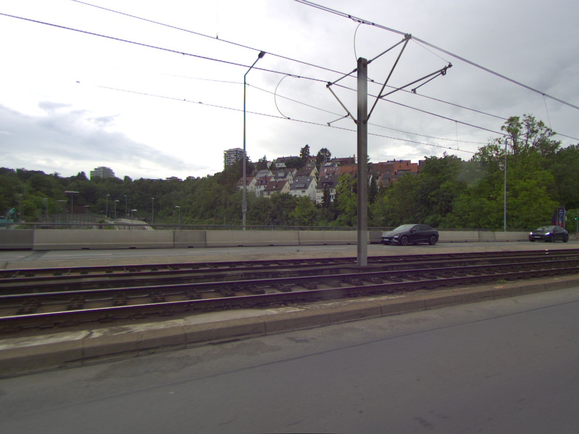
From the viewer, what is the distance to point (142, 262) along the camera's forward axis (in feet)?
35.0

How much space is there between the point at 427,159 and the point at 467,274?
5666 cm

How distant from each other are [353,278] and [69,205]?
173 ft

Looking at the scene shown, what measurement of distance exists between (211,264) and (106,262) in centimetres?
349

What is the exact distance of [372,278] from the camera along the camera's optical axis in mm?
9158

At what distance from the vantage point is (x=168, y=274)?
8.27 metres

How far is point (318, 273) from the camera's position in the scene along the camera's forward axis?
8.95 m

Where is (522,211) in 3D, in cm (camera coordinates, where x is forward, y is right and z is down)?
(4122, 2769, -64)

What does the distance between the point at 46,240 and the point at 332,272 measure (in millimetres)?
14200

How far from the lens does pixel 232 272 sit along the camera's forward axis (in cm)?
899

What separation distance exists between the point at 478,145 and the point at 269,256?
5763cm

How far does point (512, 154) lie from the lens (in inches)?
1775

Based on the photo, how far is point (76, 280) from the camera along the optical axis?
7.57m

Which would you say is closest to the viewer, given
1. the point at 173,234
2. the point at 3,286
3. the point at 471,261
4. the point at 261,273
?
the point at 3,286

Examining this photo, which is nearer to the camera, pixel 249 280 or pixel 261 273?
pixel 249 280

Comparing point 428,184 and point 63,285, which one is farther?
point 428,184

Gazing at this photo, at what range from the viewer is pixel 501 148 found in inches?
1856

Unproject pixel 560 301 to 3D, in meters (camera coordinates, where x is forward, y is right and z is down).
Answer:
(6.48, 5.10, 1.53)

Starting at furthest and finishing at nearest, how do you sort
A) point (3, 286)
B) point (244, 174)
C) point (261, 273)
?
point (244, 174), point (261, 273), point (3, 286)

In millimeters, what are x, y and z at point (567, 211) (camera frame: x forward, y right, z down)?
(63244, 50860, -922)

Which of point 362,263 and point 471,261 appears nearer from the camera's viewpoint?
point 362,263

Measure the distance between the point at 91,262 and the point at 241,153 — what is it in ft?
46.2

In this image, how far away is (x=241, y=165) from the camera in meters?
23.5
